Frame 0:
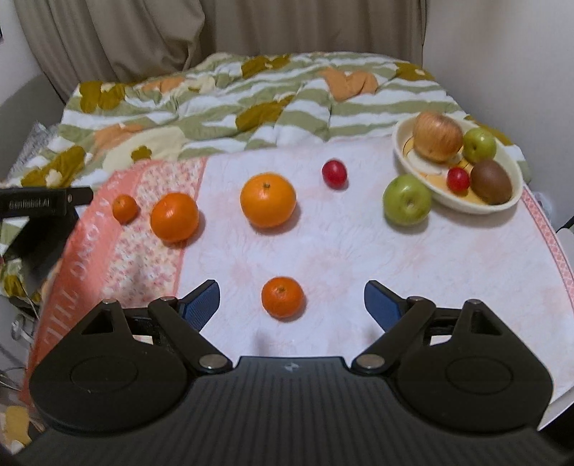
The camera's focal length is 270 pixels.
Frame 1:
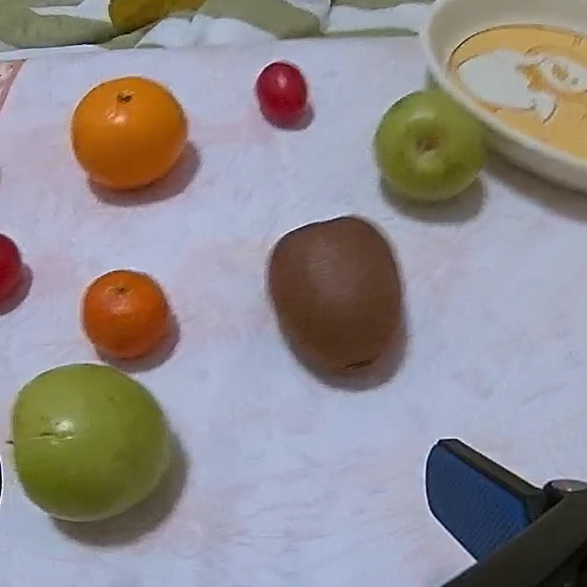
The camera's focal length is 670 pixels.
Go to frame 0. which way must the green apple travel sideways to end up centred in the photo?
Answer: left
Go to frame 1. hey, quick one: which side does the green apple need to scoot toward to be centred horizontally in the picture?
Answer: right
